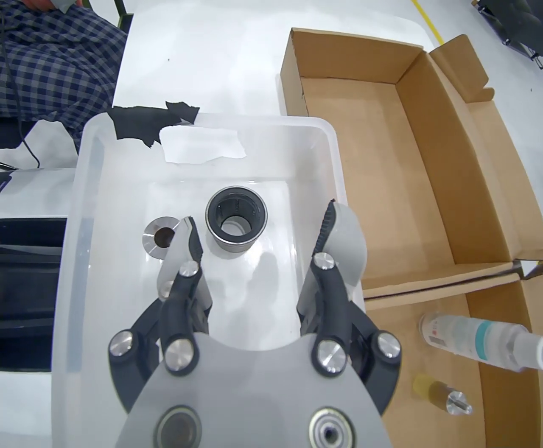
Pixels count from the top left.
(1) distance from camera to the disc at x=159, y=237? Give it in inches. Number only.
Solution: 7.0
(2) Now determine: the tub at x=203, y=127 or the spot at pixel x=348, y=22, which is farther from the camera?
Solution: spot at pixel x=348, y=22
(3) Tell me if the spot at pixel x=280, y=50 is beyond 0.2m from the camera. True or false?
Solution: true
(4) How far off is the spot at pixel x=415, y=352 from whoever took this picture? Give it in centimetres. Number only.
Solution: 22.1
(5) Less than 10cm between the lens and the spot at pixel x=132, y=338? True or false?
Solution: true
